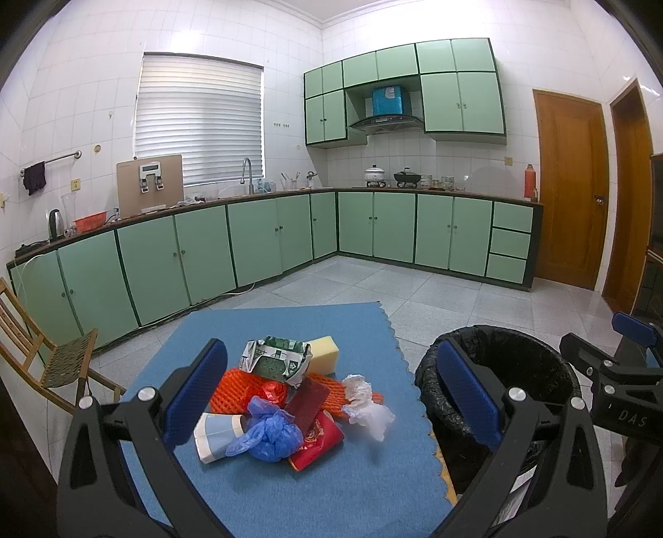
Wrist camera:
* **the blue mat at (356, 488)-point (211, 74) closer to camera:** blue mat at (356, 488)
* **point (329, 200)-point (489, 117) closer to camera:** point (489, 117)
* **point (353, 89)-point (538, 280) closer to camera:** point (538, 280)
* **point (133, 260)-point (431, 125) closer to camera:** point (133, 260)
